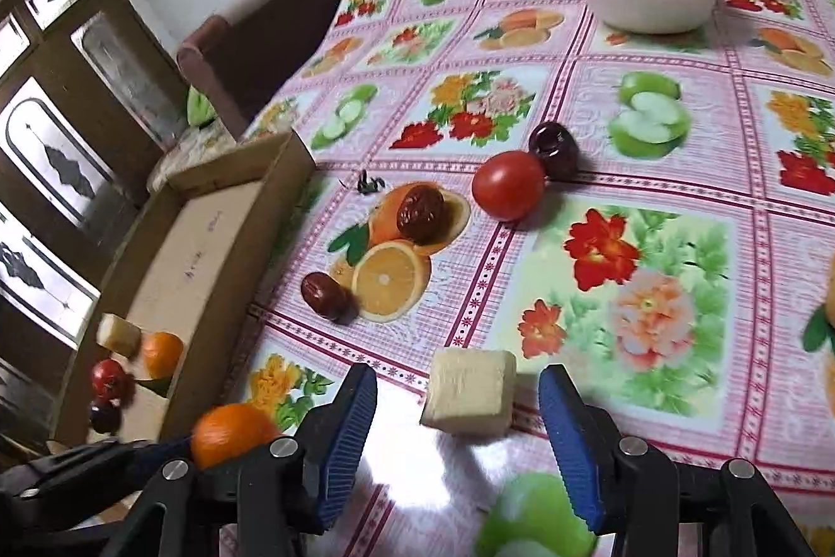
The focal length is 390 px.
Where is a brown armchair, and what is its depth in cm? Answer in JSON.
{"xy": [248, 47], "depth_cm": 104.1}
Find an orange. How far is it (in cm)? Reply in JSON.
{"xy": [227, 431], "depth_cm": 10.7}
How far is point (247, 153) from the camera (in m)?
0.276
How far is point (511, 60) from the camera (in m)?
0.269
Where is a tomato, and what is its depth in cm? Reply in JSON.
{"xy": [507, 186], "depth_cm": 16.8}
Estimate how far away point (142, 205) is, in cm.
228.8
